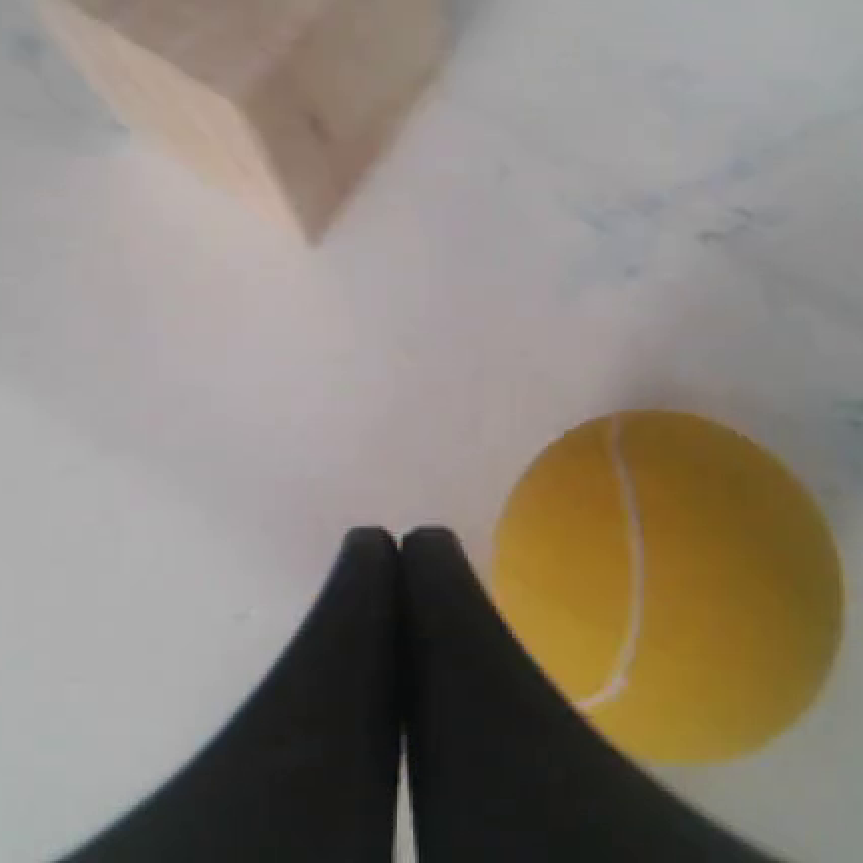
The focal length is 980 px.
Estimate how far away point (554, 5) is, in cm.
26.4
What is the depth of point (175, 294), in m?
0.245
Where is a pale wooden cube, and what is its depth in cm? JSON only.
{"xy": [263, 35], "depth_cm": 18.9}
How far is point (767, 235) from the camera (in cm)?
23.6
